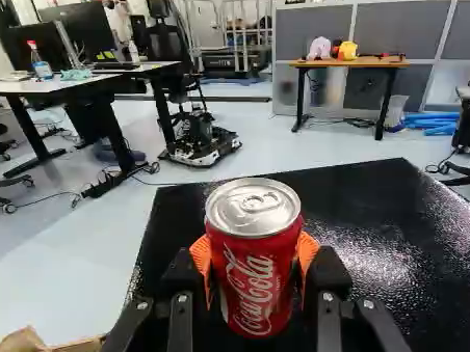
Question: What's the minimum gripper opening that fits around the red drink can seen at (x=254, y=285)?
Answer: 2.0 inches

Question: How far is the red drink can seen at (x=254, y=285) from where the picture was taken?
Answer: 5.9 inches

Question: Let me know the length of the red drink can seen at (x=254, y=285).
Answer: 4.6 inches

